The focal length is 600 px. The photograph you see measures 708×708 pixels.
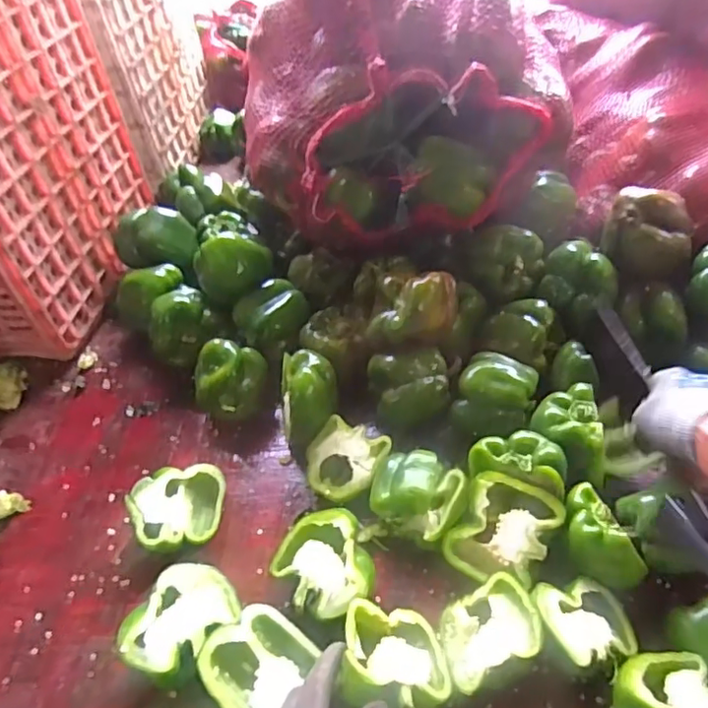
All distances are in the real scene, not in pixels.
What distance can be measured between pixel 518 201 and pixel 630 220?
0.432 ft

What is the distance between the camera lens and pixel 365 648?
1.459 feet

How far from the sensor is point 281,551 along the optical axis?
51.2 cm

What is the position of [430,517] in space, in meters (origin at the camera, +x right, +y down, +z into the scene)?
(0.070, 0.147, 0.525)

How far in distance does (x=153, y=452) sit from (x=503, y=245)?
1.476 ft

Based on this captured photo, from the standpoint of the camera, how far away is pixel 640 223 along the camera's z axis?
617 mm

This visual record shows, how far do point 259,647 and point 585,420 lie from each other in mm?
340

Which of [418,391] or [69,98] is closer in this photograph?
[418,391]

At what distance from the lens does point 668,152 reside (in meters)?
0.691

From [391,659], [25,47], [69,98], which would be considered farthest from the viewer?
[69,98]

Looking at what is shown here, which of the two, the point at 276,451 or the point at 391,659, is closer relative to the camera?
the point at 391,659

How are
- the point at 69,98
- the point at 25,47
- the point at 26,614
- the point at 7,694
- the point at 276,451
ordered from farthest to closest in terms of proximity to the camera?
the point at 69,98
the point at 25,47
the point at 276,451
the point at 26,614
the point at 7,694

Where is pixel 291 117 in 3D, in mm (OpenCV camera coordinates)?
(-66, -258, 678)

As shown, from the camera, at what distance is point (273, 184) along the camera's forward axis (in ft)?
2.289

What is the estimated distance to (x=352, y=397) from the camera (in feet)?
2.244

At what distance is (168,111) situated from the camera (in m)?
1.103

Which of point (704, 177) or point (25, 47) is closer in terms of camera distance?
point (704, 177)

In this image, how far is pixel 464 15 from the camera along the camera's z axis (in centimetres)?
60.4

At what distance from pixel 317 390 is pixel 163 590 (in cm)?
22.2

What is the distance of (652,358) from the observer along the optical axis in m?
0.622

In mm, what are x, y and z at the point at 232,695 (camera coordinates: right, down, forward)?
(-87, 248, 432)

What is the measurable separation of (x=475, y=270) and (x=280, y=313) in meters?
0.231

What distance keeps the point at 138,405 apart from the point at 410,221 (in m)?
0.381
